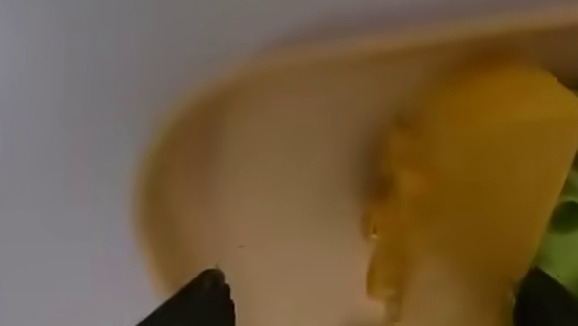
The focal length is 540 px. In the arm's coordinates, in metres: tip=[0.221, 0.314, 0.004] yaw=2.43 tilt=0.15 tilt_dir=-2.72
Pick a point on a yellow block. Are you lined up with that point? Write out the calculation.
Yellow block: at (476, 210)
Where the gripper would land: (367, 252)
Offset right in the picture ≈ 0.018 m
Offset up in the picture ≈ 0.016 m
Picture right, in the arm's axes = (cos(yaw), sin(yaw)) = (cos(2.43), sin(2.43)) = (-0.757, 0.653)
Picture up, in the arm's axes = (-sin(yaw), cos(yaw)) = (-0.653, -0.757)
Move = offset right × picture right + offset up × picture up = 0.018 × (-0.757, 0.653) + 0.016 × (-0.653, -0.757) = (-0.024, 0.000) m
New position = tip + move = (0.221, 0.314) + (-0.024, 0.000) = (0.197, 0.314) m
Length of the move = √((-0.024)² + 0.000²) = 0.024 m
Lined up (within 0.02 m)? 0.024 ≥ 0.02, so no
